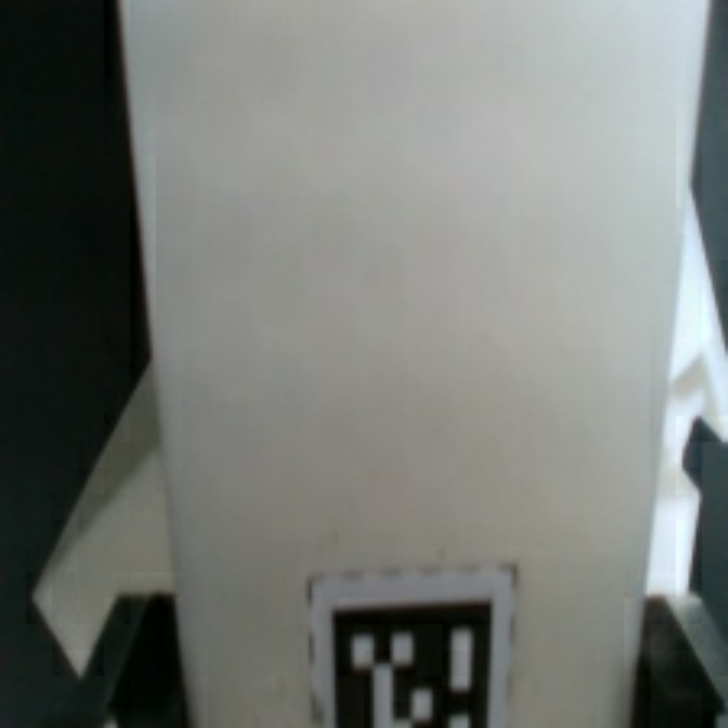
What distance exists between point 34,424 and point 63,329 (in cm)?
3.0

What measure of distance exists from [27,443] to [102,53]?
10.4 cm

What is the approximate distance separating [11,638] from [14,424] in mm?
64

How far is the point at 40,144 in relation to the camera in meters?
0.207

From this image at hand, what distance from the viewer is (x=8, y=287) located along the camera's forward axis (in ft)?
0.710

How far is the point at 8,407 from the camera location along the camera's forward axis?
22.5 centimetres

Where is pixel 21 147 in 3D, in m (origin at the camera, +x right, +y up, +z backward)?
(-0.140, 0.048, -0.207)

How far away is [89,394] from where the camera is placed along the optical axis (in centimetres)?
22.7

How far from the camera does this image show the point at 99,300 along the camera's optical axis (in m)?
0.220

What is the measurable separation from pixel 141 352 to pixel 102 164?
0.046 meters

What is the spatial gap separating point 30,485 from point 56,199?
7.6 centimetres

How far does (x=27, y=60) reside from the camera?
0.201 m

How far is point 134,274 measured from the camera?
21.8cm

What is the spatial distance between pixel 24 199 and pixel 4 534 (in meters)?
0.089

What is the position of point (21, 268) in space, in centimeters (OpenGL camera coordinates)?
(-14.6, 2.1, -21.6)

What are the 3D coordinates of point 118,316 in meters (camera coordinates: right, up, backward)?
(-0.108, 0.010, -0.221)

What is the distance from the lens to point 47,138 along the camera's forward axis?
207 mm

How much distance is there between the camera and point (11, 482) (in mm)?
232
